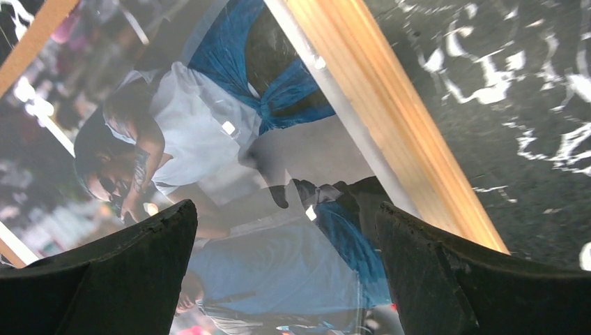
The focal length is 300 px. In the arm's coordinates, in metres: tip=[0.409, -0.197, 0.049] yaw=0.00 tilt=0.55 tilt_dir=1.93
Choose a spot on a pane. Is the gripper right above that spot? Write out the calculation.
Pane: at (166, 91)
Where the gripper would land: (296, 183)
Gap right in the image ≈ -0.077 m
Gap up in the image ≈ 0.050 m
Image right, in the arm's axes = (cos(yaw), sin(yaw)) = (cos(0.00), sin(0.00)) = (1.000, 0.000)
Image up, in the arm's axes = (-sin(yaw), cos(yaw)) = (0.000, 1.000)
Move = gap right * image right + gap up * image up = -0.077 * (1.000, 0.000) + 0.050 * (0.000, 1.000) = (-0.077, 0.050) m
Goal = tip + move = (0.409, -0.197) + (-0.077, 0.050) = (0.332, -0.147) m
Distance to move = sqrt((-0.077)^2 + 0.050^2) = 0.092 m
Lined up (within 0.02 m)? 0.092 >= 0.02, so no
